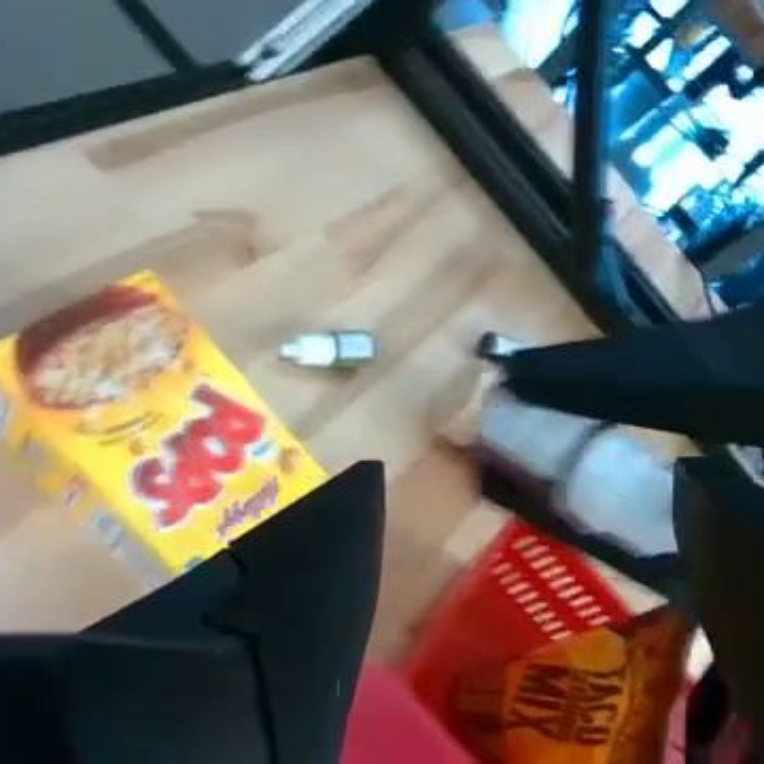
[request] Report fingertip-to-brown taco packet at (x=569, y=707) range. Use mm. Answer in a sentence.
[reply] The distance separating the brown taco packet at (x=569, y=707) from the fingertips is 213 millimeters.
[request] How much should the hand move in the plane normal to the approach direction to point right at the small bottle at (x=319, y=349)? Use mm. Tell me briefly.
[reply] Shift 92 millimeters to the left and 54 millimeters down.
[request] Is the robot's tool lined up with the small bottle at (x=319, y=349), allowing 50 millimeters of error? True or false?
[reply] False
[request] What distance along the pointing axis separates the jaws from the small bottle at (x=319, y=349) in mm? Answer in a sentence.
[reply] In the pointing direction, the distance still to close between the jaws and the small bottle at (x=319, y=349) is 236 millimeters.
